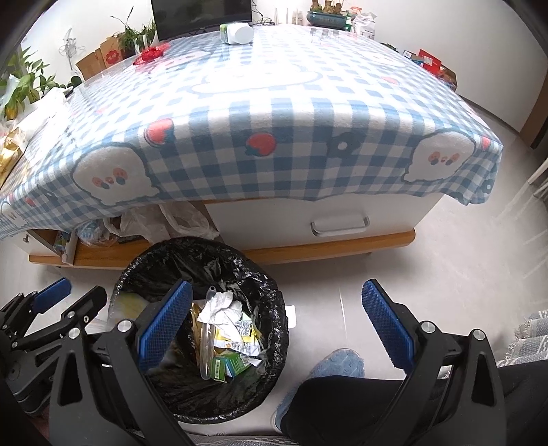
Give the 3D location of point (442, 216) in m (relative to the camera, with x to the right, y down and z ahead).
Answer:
(0.632, -0.028, 0.642)

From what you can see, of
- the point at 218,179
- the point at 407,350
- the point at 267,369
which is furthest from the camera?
the point at 267,369

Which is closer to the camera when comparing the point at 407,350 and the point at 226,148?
the point at 407,350

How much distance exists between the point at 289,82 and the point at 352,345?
548mm

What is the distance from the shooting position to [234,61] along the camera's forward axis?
0.20 meters

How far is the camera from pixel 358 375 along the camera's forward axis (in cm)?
37.6

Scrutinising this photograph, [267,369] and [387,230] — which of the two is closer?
[267,369]

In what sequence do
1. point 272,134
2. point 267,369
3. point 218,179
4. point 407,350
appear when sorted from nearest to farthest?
point 407,350 → point 272,134 → point 218,179 → point 267,369

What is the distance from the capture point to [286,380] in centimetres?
40.4

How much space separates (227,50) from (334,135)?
25.4 cm

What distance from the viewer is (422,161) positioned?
17.5cm

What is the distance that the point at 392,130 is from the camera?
0.14 metres

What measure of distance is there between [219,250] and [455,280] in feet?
2.42

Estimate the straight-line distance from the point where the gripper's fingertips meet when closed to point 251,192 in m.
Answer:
0.10

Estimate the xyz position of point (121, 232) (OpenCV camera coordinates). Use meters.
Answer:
(-0.338, 0.018, 0.360)

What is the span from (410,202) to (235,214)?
29.2 centimetres

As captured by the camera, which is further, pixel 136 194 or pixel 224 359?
pixel 224 359

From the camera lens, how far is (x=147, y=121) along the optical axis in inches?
5.12

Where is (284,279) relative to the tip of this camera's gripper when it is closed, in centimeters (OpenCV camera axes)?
(1.2, 10.8, 40.8)

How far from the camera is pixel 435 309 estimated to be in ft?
1.56

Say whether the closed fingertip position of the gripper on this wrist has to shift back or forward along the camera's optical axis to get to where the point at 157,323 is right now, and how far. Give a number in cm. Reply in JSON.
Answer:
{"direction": "back", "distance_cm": 6.1}

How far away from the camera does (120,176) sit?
0.15m

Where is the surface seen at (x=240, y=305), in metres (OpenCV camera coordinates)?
(-0.080, 0.166, 0.401)

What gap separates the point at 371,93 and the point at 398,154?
6.3 cm

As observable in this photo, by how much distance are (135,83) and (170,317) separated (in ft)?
1.02

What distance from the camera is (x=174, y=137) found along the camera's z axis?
0.438 ft

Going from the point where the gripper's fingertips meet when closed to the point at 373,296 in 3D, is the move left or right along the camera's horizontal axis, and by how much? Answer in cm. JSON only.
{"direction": "right", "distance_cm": 4.8}
